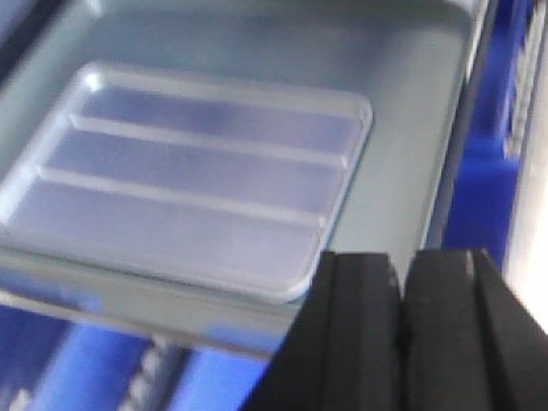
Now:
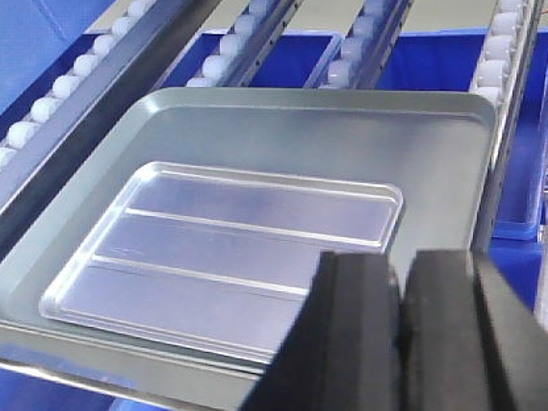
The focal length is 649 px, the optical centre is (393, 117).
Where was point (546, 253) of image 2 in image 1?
[521, 171]
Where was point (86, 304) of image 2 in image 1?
[34, 225]
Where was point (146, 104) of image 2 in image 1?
[89, 5]
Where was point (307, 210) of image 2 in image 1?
[269, 124]
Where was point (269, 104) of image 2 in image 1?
[226, 6]
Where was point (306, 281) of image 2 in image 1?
[269, 201]
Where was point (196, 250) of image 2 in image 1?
[151, 166]
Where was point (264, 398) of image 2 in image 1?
on the gripper
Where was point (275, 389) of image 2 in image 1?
on the gripper
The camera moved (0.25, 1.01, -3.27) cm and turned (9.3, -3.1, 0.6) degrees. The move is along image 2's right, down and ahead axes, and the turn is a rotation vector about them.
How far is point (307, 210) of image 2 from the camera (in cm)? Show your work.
Match in image 1: (269, 124)
Lens distortion: small
Without the rotation = (269, 124) rotated by (-9.3, 3.1, -0.6) degrees = (304, 231)
Parallax in y = 231 − 210 = 21 px
Pixels from centre = 231 − 117 = 114 px
Depth = (focal length × move down − pixels from centre × move ahead) ÷ parallax = (649 × 1.01 − 114 × (-3.27)) ÷ 21 = (655.49 − (-372.78)) ÷ 21 = 1028.27 ÷ 21 = 49.0 cm
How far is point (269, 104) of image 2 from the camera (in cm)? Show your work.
Match in image 1: (226, 6)
Lens distortion: small
Without the rotation = (226, 6) rotated by (-9.3, 3.1, -0.6) degrees = (265, 115)
Parallax in y = 115 − 104 = 11 px
Pixels from centre = 115 − 117 = -2 px
Depth = (focal length × move down − pixels from centre × move ahead) ÷ parallax = (649 × 1.01 − (-2) × (-3.27)) ÷ 11 = (655.49 − 6.54) ÷ 11 = 648.95 ÷ 11 = 59.0 cm
